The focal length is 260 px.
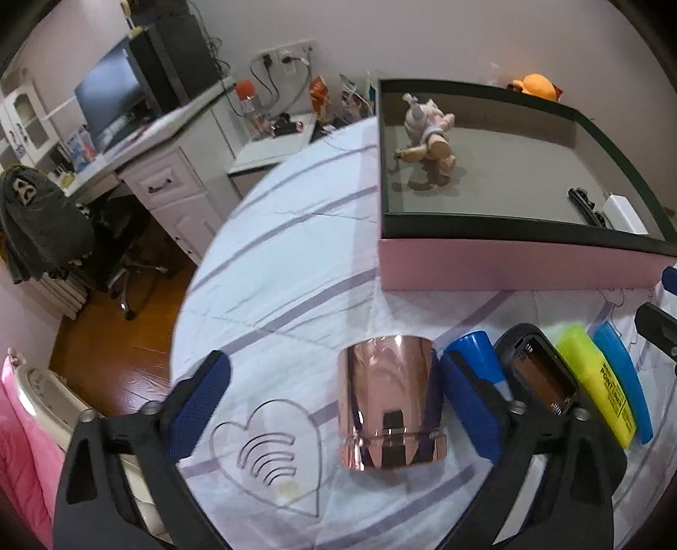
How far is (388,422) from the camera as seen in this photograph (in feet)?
0.263

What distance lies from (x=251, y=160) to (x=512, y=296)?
36.02 inches

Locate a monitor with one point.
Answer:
(114, 97)

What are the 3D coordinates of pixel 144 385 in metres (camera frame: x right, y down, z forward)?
(-0.867, 0.494, 0.899)

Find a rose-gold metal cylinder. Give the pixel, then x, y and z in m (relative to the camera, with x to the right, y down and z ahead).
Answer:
(391,401), at (0.021, 0.044, 0.084)

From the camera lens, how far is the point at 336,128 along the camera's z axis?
2.945 ft

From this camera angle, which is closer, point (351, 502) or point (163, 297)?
point (351, 502)

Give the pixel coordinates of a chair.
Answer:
[46, 224]

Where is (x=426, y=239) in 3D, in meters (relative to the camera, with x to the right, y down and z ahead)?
(0.043, -0.018, 0.112)

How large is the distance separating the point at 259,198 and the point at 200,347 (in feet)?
0.462

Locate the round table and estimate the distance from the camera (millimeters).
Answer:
(271,270), 172 millimeters

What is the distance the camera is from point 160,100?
0.580 meters

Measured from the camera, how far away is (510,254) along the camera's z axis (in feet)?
0.356

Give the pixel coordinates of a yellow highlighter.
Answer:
(597, 383)

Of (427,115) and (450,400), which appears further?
(427,115)

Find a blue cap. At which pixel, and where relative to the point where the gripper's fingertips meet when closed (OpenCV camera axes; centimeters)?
[472,353], offset (6.3, -0.1, -3.0)

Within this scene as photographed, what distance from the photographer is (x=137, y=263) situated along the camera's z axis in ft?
3.696

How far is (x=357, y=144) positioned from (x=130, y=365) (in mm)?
1391

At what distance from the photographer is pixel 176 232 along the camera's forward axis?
874 mm

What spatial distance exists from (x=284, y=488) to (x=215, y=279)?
0.481ft

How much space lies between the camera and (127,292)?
123.2 cm

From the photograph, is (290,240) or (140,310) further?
(140,310)

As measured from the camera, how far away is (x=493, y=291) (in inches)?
5.33
